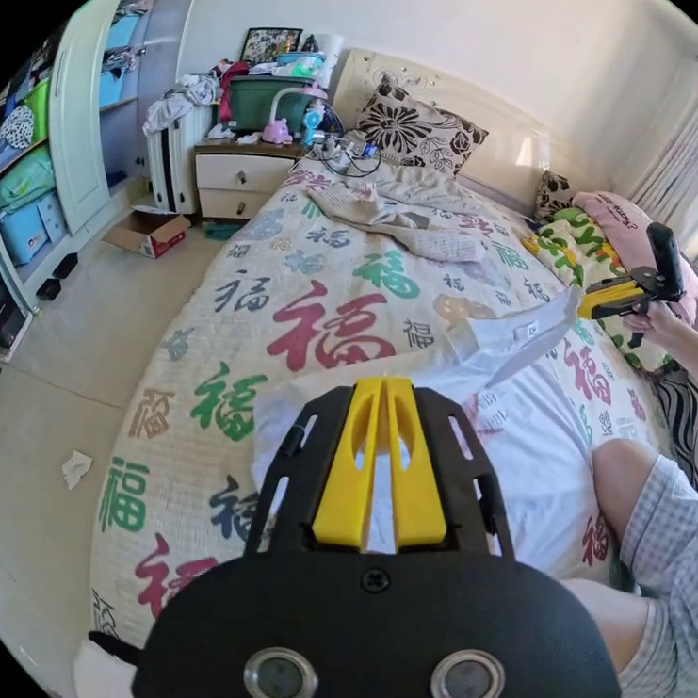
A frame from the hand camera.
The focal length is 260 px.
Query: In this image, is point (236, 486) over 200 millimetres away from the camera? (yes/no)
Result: Yes
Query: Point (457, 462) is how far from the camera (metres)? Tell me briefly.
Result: Point (457, 462) sits 0.07 metres from the camera.
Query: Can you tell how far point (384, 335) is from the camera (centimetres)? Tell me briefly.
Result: Relative to the camera, point (384, 335) sits at a depth of 48 centimetres.
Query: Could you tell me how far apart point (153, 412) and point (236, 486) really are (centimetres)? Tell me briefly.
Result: The real-world distance between point (153, 412) and point (236, 486) is approximately 17 centimetres.
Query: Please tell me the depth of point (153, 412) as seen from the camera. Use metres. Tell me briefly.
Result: The depth of point (153, 412) is 0.33 metres.
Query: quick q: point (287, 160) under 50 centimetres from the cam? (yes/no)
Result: No
